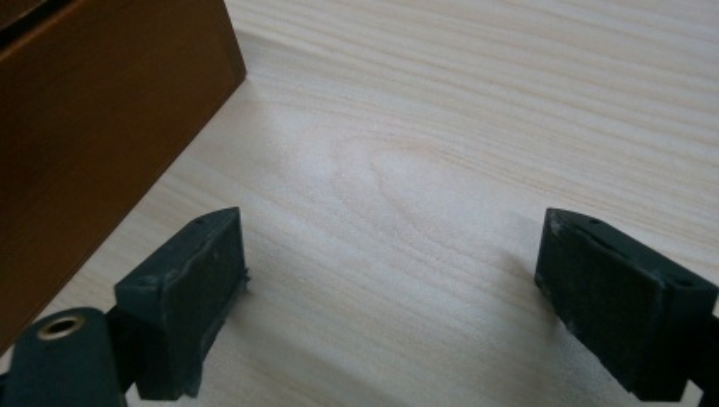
> quick check: pixel (650,333) or pixel (245,177) closer to cam?
pixel (650,333)
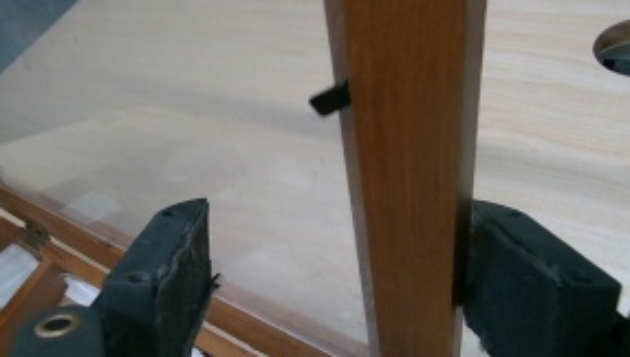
> quick check: pixel (523,349) or pixel (254,340) closer to cam?
pixel (523,349)
